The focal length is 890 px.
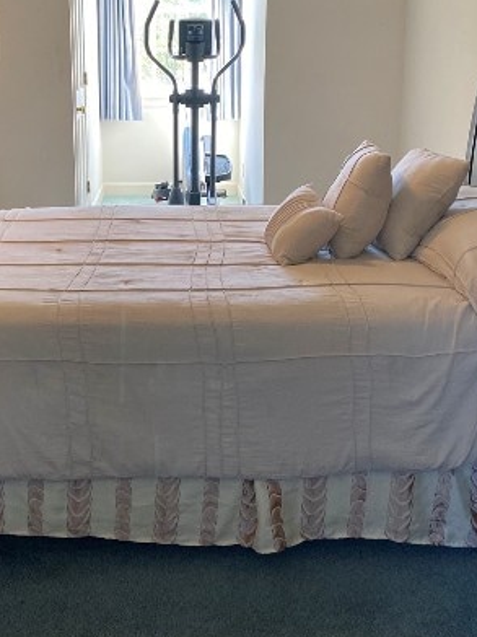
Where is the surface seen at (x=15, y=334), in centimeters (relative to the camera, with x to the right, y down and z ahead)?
(-57, 4, 227)

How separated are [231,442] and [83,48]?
13.7ft

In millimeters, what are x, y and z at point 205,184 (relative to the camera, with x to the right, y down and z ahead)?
(-236, -970, 6429)

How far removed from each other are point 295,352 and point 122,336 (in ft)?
1.45

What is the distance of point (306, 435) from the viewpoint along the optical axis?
2340mm

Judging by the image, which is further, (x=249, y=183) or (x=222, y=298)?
(x=249, y=183)

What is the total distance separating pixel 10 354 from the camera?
2.26 m

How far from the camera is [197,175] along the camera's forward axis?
5.90m

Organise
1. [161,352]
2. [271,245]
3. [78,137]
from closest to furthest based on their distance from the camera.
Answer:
1. [161,352]
2. [271,245]
3. [78,137]

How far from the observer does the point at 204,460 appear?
2.34m

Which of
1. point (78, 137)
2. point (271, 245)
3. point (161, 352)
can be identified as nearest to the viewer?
point (161, 352)

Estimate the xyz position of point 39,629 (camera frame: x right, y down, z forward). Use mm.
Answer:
(-478, 739, 2200)

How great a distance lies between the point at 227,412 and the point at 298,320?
0.98ft

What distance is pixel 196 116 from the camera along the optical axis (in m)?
5.67

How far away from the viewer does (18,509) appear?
242 centimetres

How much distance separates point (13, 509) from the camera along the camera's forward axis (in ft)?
7.93

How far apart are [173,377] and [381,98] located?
131 inches

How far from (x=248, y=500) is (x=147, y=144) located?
5192 millimetres

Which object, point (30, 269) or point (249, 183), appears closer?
point (30, 269)

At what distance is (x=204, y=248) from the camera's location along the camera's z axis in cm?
294

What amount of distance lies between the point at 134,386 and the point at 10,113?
3.26m

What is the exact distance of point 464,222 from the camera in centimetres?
263

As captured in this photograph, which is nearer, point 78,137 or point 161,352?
point 161,352
